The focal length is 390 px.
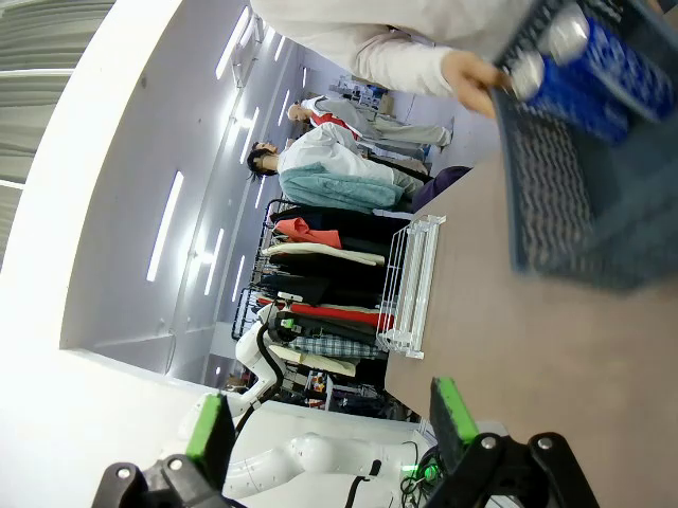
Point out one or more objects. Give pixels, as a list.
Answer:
- basket [551,202]

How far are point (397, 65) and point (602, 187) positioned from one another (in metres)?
0.382

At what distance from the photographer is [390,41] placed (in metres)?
0.600

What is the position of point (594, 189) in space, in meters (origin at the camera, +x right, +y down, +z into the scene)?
(0.318, -0.093, 0.390)

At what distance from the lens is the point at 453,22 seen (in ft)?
1.803

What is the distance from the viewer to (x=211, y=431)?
10.9 cm

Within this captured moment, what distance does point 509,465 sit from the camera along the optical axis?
89 mm

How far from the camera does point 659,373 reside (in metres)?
0.267

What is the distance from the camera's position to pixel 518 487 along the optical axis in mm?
86

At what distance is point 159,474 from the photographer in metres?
0.087

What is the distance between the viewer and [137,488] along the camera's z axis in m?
0.080

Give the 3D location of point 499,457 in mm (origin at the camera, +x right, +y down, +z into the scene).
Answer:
(45, 52, 89)
